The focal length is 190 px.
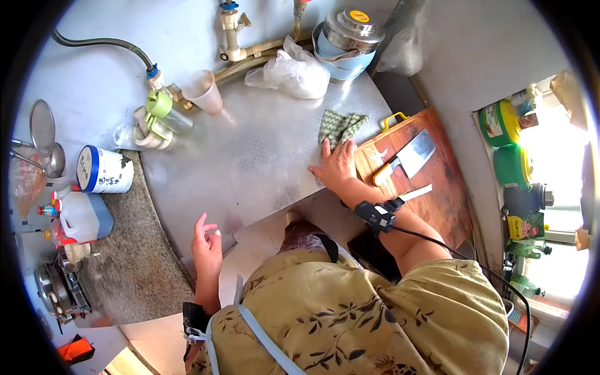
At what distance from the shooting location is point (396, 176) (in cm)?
50.8

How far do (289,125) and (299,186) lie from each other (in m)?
0.168

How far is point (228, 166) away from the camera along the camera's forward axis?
484 millimetres

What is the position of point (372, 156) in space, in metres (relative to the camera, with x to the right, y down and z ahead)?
(0.191, -0.082, 0.498)

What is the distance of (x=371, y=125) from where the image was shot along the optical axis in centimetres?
52.6

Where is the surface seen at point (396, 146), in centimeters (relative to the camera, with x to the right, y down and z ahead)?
(27.2, -11.9, 50.5)

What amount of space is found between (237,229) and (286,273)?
0.968 ft

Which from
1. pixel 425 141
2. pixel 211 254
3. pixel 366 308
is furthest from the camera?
pixel 425 141

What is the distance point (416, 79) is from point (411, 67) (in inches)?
6.52

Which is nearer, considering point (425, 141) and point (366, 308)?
point (366, 308)

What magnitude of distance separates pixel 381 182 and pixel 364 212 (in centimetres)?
20.7

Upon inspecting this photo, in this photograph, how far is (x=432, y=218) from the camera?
543 mm

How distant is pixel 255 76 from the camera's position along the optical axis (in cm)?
47.5

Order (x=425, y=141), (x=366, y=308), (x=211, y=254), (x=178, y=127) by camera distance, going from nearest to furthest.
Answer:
(x=366, y=308) → (x=211, y=254) → (x=178, y=127) → (x=425, y=141)

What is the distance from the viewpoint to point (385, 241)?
338mm

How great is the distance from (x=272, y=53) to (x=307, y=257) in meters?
0.531

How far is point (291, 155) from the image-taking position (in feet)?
1.643

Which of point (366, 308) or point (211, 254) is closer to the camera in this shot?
point (366, 308)

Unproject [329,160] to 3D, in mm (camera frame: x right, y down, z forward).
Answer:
(64, -64, 454)

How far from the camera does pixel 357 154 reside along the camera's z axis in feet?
1.611

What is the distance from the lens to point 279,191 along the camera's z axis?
1.628ft

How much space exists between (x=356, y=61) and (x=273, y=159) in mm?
353

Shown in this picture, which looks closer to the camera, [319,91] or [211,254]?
[211,254]
